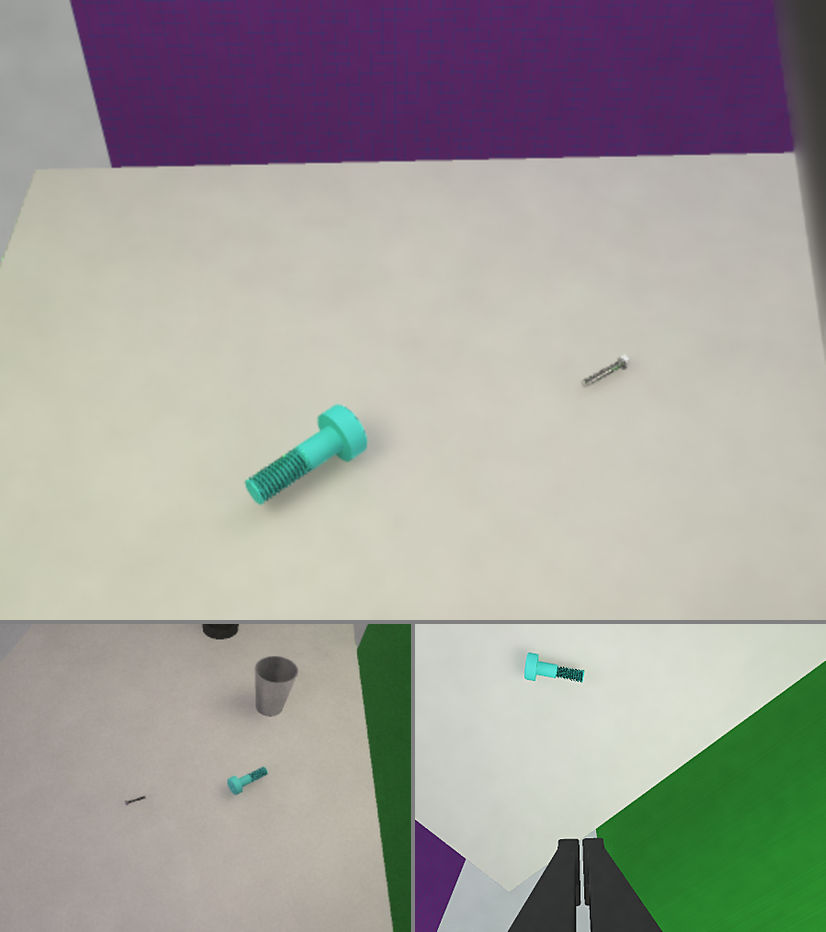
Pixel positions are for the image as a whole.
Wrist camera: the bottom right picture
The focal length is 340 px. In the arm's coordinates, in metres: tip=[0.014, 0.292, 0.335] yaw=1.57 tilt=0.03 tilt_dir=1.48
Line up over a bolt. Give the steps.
Bolt: at (549, 670)
Where the gripper would land: (569, 681)
Error right in the picture ≈ -0.022 m
Error up in the picture ≈ 0.017 m
Picture right, in the arm's axes = (cos(yaw), sin(yaw)) = (cos(1.57), sin(1.57)) = (0.001, 1.000)
Picture up, in the arm's axes = (-sin(yaw), cos(yaw)) = (-1.000, 0.001)
Move = error right × picture right + error up × picture up = -0.022 × (0.001, 1.000) + 0.017 × (-1.000, 0.001) = (-0.017, -0.022) m
New position = tip + move = (0.014, 0.292) + (-0.017, -0.022) = (-0.003, 0.270) m
Length of the move = √((-0.017)² + (-0.022)²) = 0.028 m
Lined up already (within 0.02 m)? 0.028 ≥ 0.02, so no
